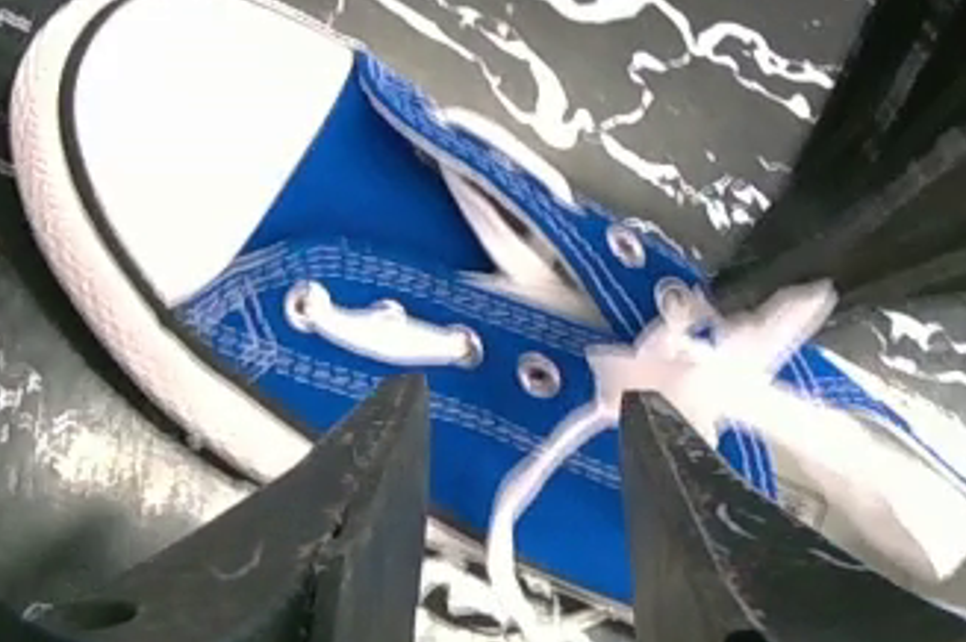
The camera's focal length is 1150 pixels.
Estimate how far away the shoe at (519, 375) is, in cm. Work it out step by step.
Real size ~ 7.6 cm
Edge pixels: (442, 523), (605, 213)
Size in the image = sqrt((605 - 442)**2 + (523 - 213)**2) = 350 px
Distance = focal length * real size / size in the image = 1150 * 7.6 / 350 = 25.0 cm
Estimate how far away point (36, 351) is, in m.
0.243
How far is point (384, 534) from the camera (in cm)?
9.9
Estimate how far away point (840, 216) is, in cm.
20.8
